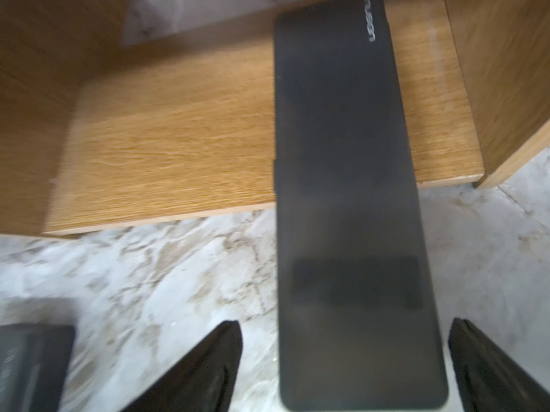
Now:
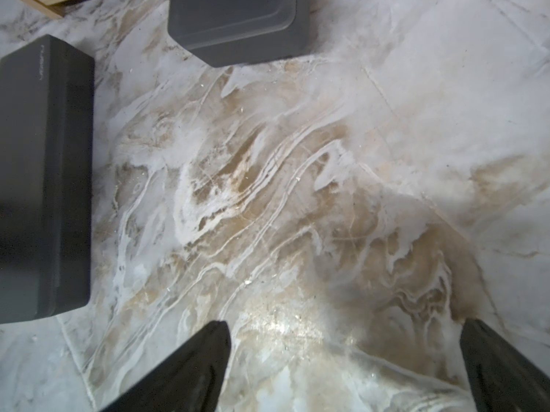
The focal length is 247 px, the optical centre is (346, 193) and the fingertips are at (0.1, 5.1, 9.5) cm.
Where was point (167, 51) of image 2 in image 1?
[222, 304]
